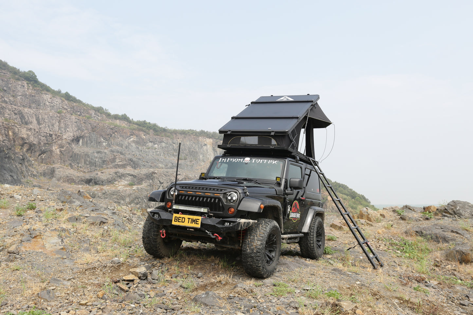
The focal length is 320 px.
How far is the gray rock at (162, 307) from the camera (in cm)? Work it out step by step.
Endpoints: (154, 305), (170, 308)
True size ≈ 21.0 cm
Size in the image = √((170 - 154)² + (308 - 305)²) = 16 px
Depth = focal length × true size / size in the image = 320 × 21.0 / 16 = 420.0 cm
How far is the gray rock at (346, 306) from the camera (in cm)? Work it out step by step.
Endpoints: (337, 306), (355, 304)
True size ≈ 23.8 cm
Size in the image = √((355 - 337)² + (306 - 304)²) = 18 px
Depth = focal length × true size / size in the image = 320 × 23.8 / 18 = 423.1 cm
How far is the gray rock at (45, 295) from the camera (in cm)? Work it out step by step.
Endpoints: (37, 294), (54, 294)
True size ≈ 23.1 cm
Size in the image = 54 - 37 = 17 px
Depth = focal length × true size / size in the image = 320 × 23.1 / 17 = 434.8 cm
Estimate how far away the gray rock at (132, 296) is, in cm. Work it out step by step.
Endpoints: (123, 297), (140, 297)
True size ≈ 22.9 cm
Size in the image = 140 - 123 = 17 px
Depth = focal length × true size / size in the image = 320 × 22.9 / 17 = 431.1 cm
